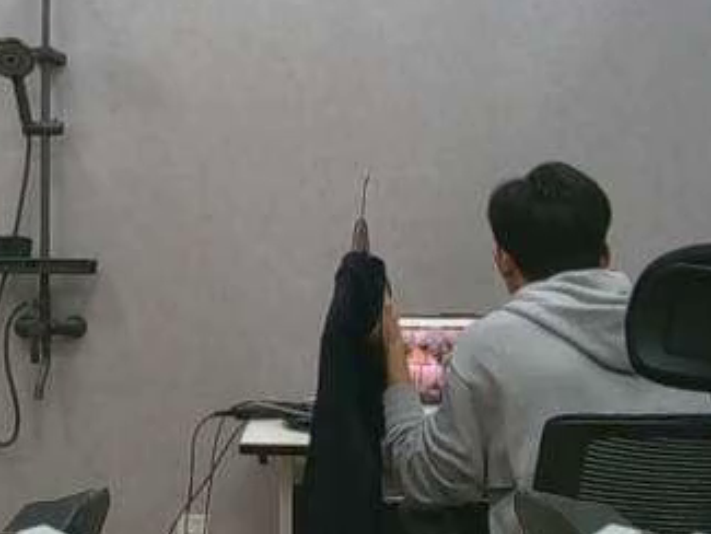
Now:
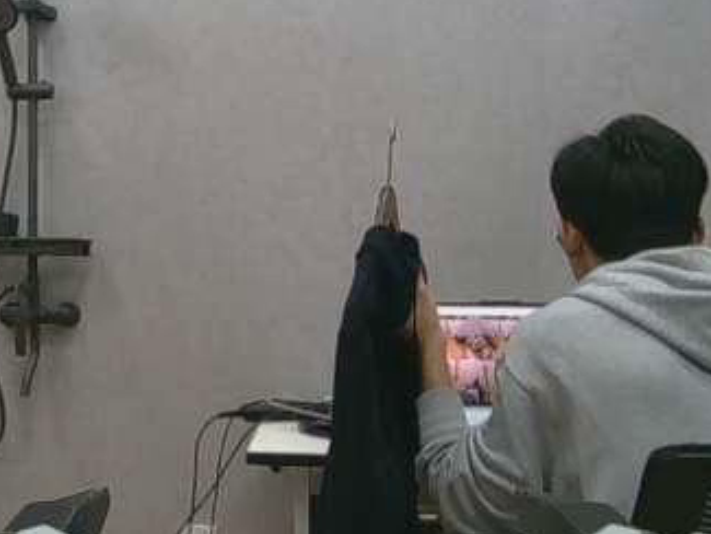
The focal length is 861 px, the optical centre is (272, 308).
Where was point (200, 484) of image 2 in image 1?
[195, 477]
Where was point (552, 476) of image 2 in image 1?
[488, 451]
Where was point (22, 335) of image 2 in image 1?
[36, 345]
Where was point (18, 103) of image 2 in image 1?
[32, 139]
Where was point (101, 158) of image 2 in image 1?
[106, 187]
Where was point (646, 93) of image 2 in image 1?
[585, 131]
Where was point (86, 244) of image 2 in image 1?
[93, 263]
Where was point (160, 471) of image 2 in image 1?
[159, 466]
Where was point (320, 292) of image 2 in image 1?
[301, 305]
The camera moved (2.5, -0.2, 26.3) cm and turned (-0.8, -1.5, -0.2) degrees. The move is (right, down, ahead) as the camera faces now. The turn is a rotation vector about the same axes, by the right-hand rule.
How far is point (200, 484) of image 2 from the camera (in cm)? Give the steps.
In image 1: (195, 477)
Lens distortion: small
Corrected for the turn = (195, 477) rotated by (0.8, 1.5, 0.2) degrees = (217, 464)
Disparity in y = 464 - 484 = -20 px
Pixels from centre = 464 - 308 = 156 px
Depth = (focal length * move down - pixels from centre * move ahead) / disparity = (861 * (-0.2) - 156 * 26.3) / (-20) = (-172.2 - 4102.8) / (-20) = -4275 / (-20) = 213.8 cm
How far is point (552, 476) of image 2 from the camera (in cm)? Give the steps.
In image 1: (488, 451)
Lens distortion: small
Corrected for the turn = (488, 451) rotated by (0.8, 1.5, 0.2) degrees = (511, 440)
Disparity in x = 511 - 552 = -41 px
Pixels from centre = 511 - 272 = 239 px
Depth = (focal length * move right - pixels from centre * move ahead) / disparity = (861 * 2.5 - 239 * 26.3) / (-41) = (2152.5 - 6285.7) / (-41) = -4133.2 / (-41) = 100.8 cm
